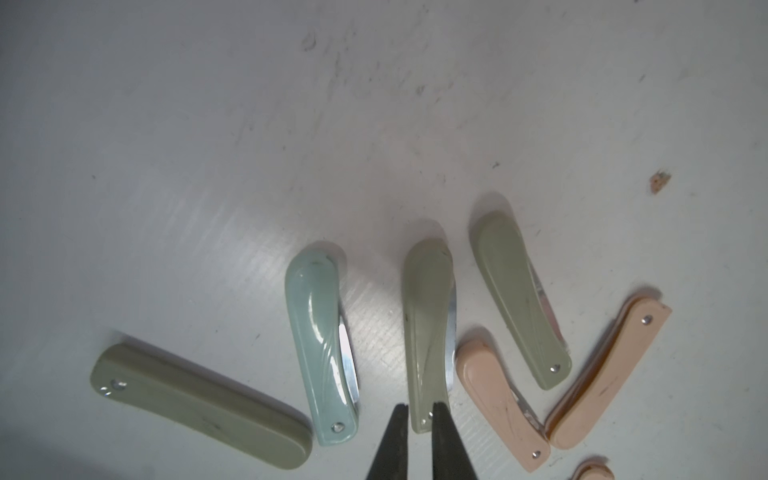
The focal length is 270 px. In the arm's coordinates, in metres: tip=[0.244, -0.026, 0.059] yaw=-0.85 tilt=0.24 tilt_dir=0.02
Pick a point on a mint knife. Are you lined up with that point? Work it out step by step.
Mint knife: pixel (321, 345)
Going straight down, the gripper lands at: (388, 335)
Error right in the picture ~ -0.033 m
Error up in the picture ~ 0.001 m
Picture right, in the arm's axes = (cos(yaw), sin(yaw)) = (cos(-0.85), sin(-0.85)) = (0.660, -0.751)
Picture up, in the arm's axes = (-sin(yaw), cos(yaw)) = (0.751, 0.660)
Move = error right * picture right + error up * picture up = -0.033 * (0.660, -0.751) + 0.001 * (0.751, 0.660) = (-0.021, 0.025) m
Goal = tip + move = (0.244, -0.026) + (-0.021, 0.025) = (0.223, -0.001) m
Distance to move = sqrt((-0.021)**2 + 0.025**2) = 0.033 m
Lined up (within 0.02 m)? 0.033 >= 0.02, so no
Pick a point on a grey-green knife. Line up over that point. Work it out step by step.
Grey-green knife: pixel (429, 333)
Going straight down, the gripper lands at: (388, 335)
Error right in the picture ~ 0.019 m
Error up in the picture ~ 0.005 m
Picture right, in the arm's axes = (cos(yaw), sin(yaw)) = (cos(-0.85), sin(-0.85)) = (0.660, -0.751)
Picture up, in the arm's axes = (-sin(yaw), cos(yaw)) = (0.751, 0.660)
Move = error right * picture right + error up * picture up = 0.019 * (0.660, -0.751) + 0.005 * (0.751, 0.660) = (0.016, -0.011) m
Goal = tip + move = (0.244, -0.026) + (0.016, -0.011) = (0.260, -0.037) m
Distance to move = sqrt(0.016**2 + (-0.011)**2) = 0.019 m
Already lined up (within 0.02 m)? 0.019 < 0.02, so yes
